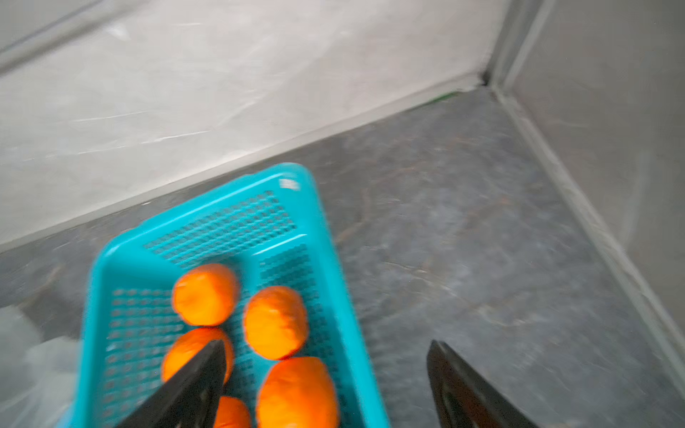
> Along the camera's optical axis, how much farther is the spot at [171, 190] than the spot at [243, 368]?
The depth gap between the spot at [243, 368] and the farther spot at [171, 190] is 0.15 m.
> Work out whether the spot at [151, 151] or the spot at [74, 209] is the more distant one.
Looking at the spot at [151, 151] and the spot at [74, 209], the one further back is the spot at [74, 209].
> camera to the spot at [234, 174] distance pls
From the lens, the spot at [234, 174] is about 0.41 m away.
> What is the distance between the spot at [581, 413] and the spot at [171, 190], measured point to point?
The 3D distance between the spot at [581, 413] and the spot at [171, 190] comes to 0.60 m.
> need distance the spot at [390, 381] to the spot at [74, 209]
distance from the spot at [390, 381] to the spot at [74, 209] is roughly 0.63 m
